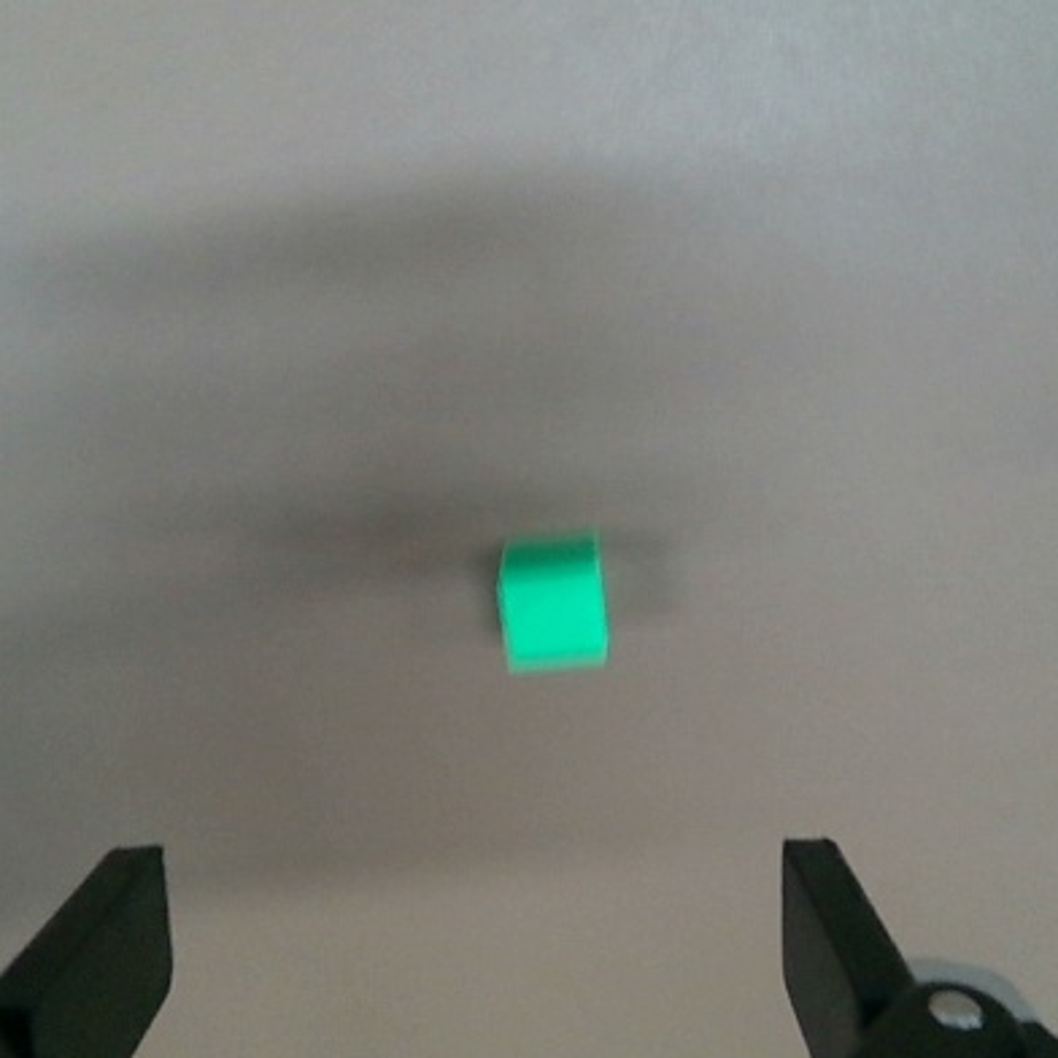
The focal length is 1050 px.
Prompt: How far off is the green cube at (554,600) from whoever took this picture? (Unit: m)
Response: The green cube at (554,600) has a depth from the camera of 0.376 m.

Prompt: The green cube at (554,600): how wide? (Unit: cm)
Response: A grasp on the green cube at (554,600) requires a jaw opening of about 4.0 cm.

